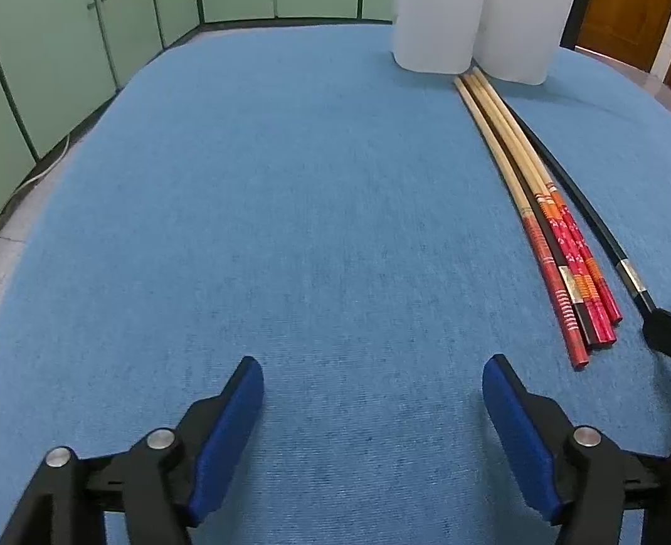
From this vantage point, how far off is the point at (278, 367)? 13.2 cm.
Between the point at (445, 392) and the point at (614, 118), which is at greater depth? The point at (614, 118), by depth.
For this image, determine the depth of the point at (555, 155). It's roughly 20.9 cm from the lens.
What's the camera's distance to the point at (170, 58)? Maybe 31.8 cm.
